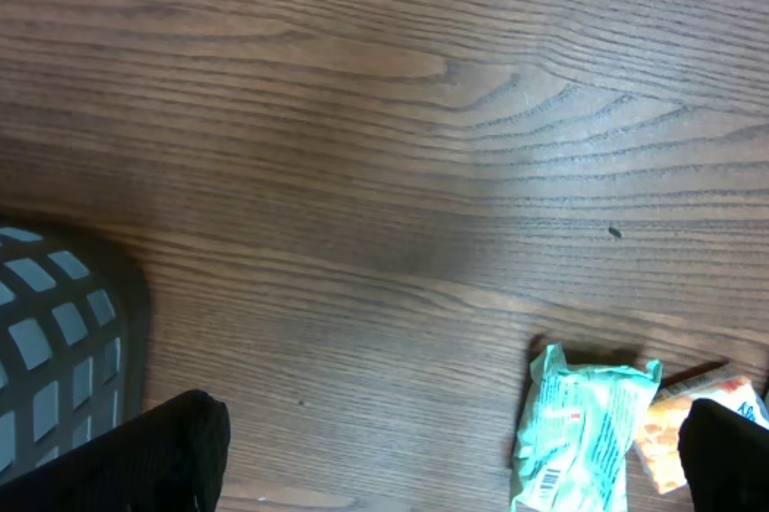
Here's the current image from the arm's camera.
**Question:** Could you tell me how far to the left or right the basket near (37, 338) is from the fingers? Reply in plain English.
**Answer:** Lining my fingers up with the basket takes a sideways move of 6.5 inches to the left.

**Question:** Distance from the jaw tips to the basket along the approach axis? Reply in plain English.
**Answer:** The remaining forward travel before the fingers are even with the basket is 3.3 inches.

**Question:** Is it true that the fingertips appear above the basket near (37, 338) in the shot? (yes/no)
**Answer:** No.

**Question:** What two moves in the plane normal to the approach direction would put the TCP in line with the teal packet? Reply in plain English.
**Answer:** To line the gripper up with the teal packet, it should move 3.0 inches to the right and 5.6 inches down.

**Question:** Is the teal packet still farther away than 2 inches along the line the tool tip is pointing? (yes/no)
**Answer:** yes

